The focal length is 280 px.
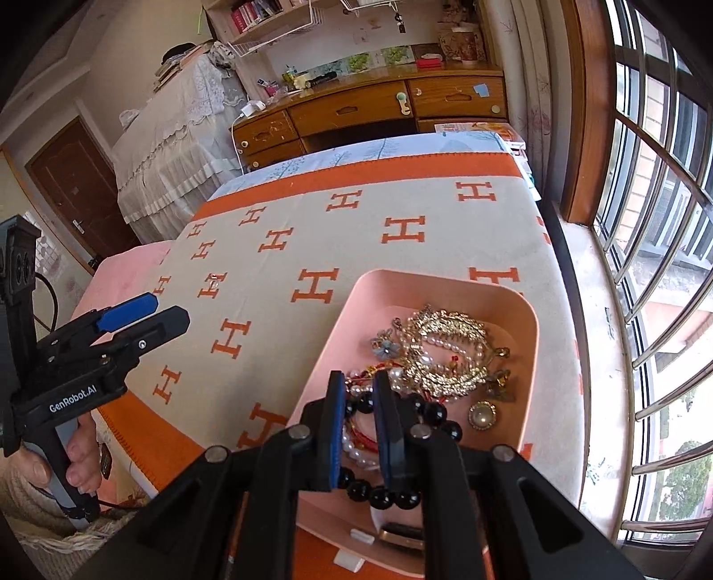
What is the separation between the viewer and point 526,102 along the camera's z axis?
0.570 m

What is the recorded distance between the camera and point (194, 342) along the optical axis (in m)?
0.287

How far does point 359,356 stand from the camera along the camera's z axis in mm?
205

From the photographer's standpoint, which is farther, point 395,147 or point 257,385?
point 395,147

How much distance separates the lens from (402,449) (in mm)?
72

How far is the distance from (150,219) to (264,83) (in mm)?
1249

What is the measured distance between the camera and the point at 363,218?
12.45 inches

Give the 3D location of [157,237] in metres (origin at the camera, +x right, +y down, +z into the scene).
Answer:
(-1.579, -0.554, 1.684)

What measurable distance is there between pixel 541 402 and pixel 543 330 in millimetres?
58

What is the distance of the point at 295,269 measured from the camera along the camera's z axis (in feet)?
0.983

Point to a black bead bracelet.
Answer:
(437, 413)

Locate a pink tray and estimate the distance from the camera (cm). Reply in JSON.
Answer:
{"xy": [530, 339], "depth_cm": 14.0}

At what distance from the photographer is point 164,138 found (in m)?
1.057

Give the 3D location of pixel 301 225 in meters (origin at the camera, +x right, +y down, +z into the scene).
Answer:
(-0.074, -0.109, 0.349)

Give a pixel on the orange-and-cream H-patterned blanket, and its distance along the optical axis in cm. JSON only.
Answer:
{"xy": [357, 232], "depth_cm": 30.4}

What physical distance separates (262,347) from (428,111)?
94.1 cm

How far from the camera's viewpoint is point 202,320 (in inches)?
12.01

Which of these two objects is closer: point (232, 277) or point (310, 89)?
point (232, 277)

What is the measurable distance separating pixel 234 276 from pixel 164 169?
1.480 m

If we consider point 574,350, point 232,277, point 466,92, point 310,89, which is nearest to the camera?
point 574,350
